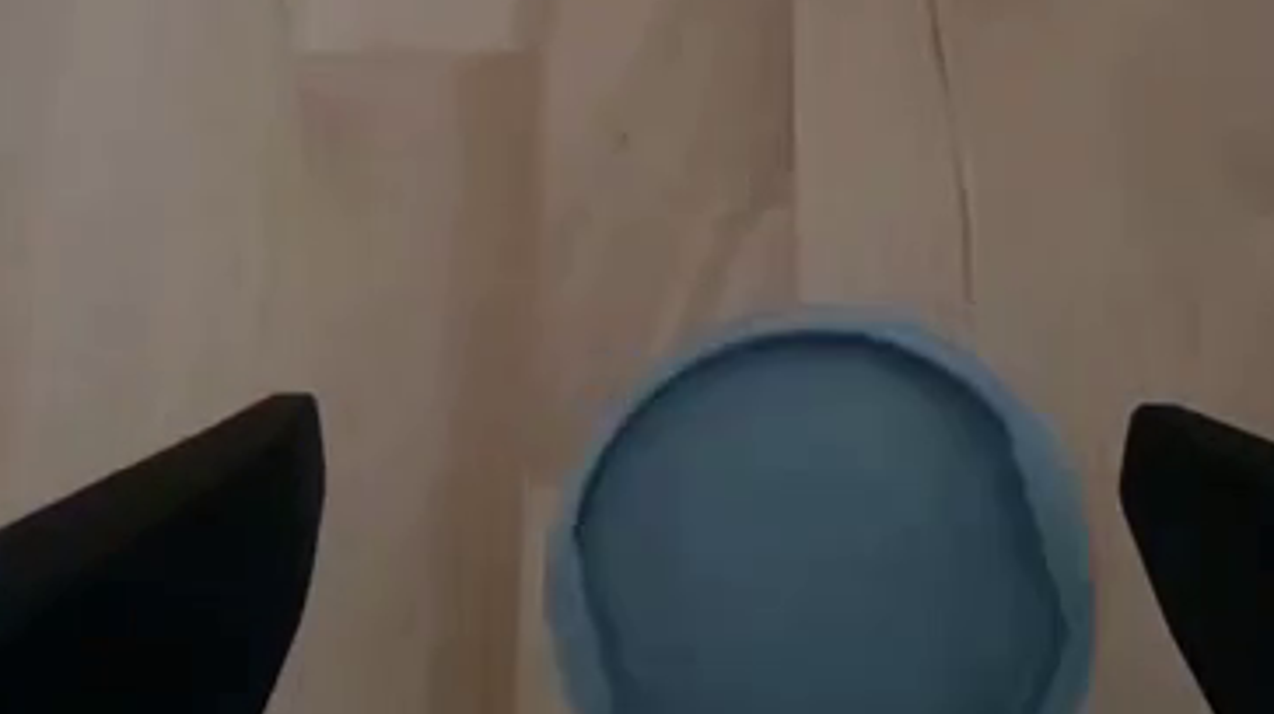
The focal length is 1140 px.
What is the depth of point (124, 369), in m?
0.20
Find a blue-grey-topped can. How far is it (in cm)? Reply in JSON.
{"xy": [817, 582], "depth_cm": 14.2}
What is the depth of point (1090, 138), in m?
0.20
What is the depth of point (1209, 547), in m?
0.10
